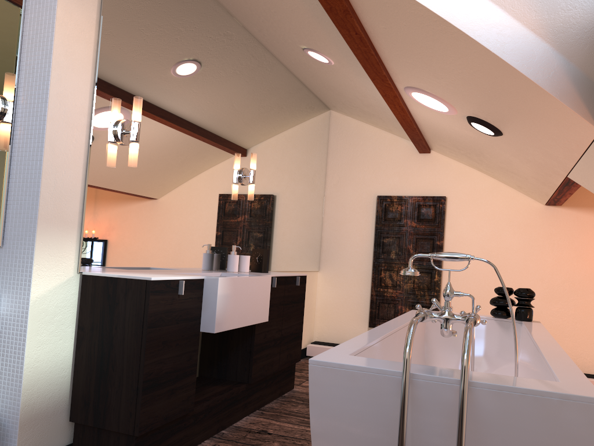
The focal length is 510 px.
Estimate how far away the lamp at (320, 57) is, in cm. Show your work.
Opposite edges: (303, 48), (333, 64)
Physical size ≈ 22.2 cm
Size in pixels = √((333 − 303)² + (64 − 48)²) = 34 px
Distance = focal length × physical size ÷ size in pixels = 510 × 22.2 ÷ 34 = 333.0 cm
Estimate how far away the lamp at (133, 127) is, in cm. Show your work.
Opposite edges: (135, 96), (128, 166)
Physical size ≈ 33.3 cm
Size in pixels = √((135 − 128)² + (166 − 96)²) = 70 px
Distance = focal length × physical size ÷ size in pixels = 510 × 33.3 ÷ 70 = 242.6 cm
